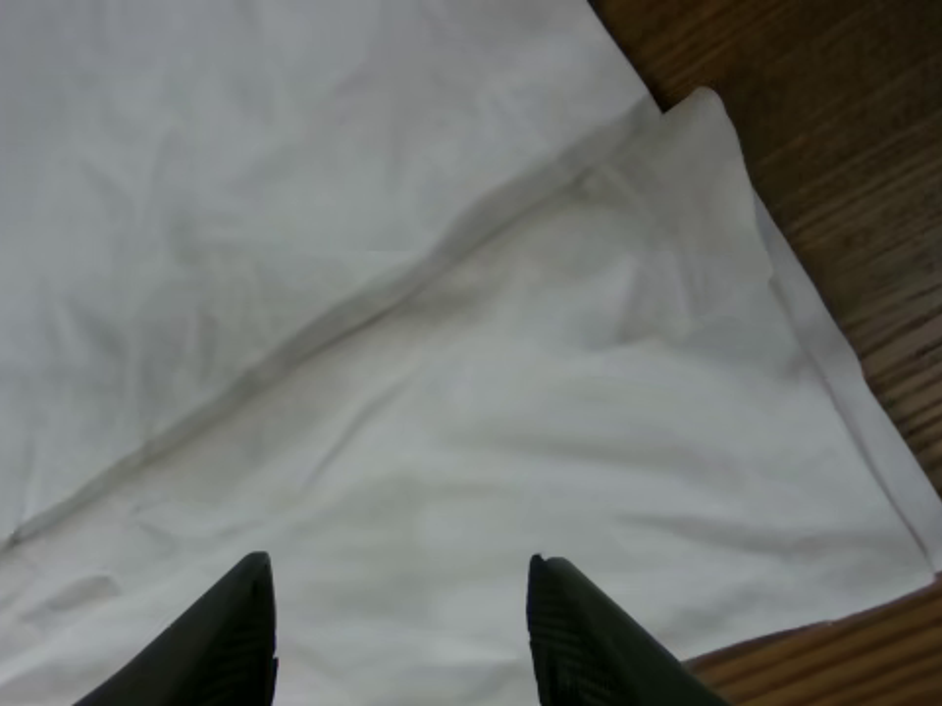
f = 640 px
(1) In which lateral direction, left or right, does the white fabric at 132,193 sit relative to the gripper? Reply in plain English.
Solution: The side of the gripper that the white fabric at 132,193 is on is the left.
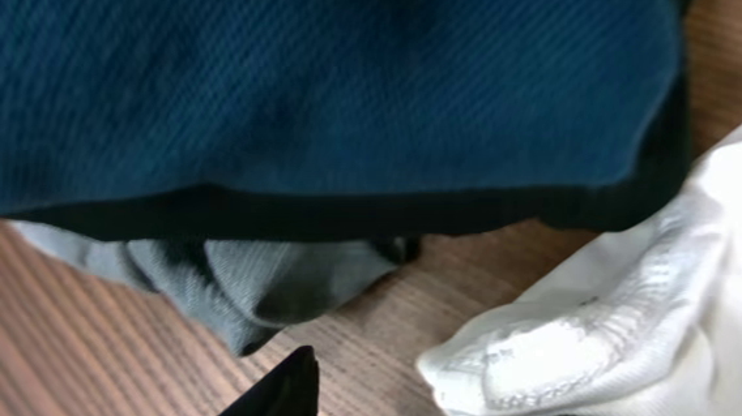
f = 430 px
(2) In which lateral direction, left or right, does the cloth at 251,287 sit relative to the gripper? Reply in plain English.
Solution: The side of the gripper that the cloth at 251,287 is on is the left.
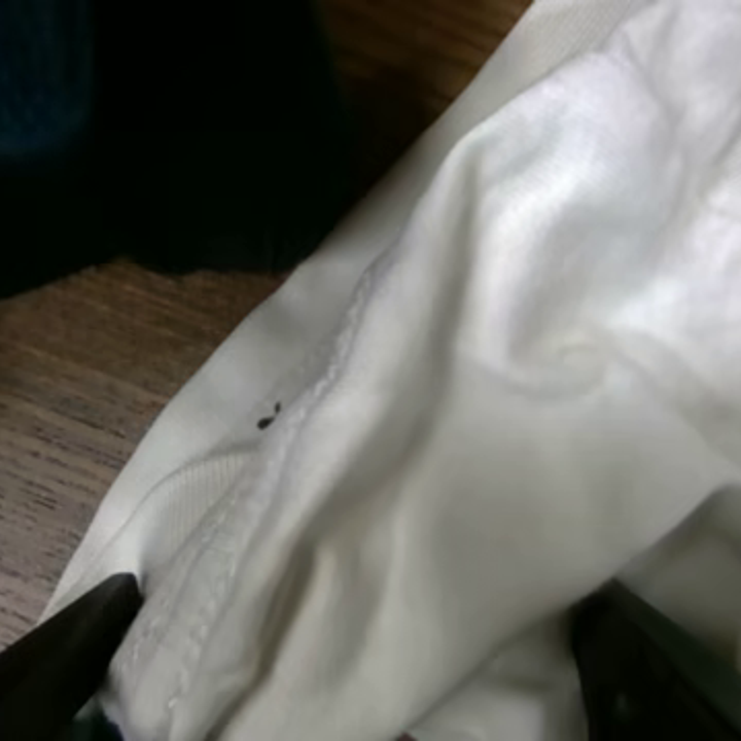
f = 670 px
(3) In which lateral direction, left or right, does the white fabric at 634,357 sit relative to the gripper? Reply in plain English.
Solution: The side of the gripper that the white fabric at 634,357 is on is the right.
